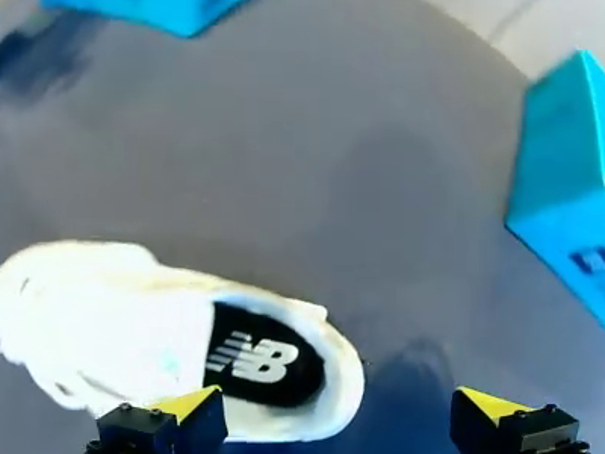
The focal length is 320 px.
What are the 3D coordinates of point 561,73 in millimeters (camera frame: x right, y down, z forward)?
(351, -242, 303)

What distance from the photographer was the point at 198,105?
0.278 metres

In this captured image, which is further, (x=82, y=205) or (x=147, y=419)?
(x=82, y=205)

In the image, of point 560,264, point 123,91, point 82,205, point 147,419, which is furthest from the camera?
point 560,264

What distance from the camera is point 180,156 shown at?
0.262 meters

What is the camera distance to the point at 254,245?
0.832 feet

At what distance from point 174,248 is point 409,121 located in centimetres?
26.3

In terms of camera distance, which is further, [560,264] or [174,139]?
[560,264]

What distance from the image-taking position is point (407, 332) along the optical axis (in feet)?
0.847

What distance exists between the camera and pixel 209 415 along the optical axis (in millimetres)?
92

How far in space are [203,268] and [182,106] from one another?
0.156 meters

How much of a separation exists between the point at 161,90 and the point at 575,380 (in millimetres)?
624

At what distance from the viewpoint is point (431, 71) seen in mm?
352

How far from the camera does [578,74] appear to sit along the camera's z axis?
26.2cm

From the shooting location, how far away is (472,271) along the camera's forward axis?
287 mm

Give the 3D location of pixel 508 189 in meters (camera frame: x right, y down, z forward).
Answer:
(0.246, -0.054, 0.328)

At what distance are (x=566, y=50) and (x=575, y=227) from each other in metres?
1.653
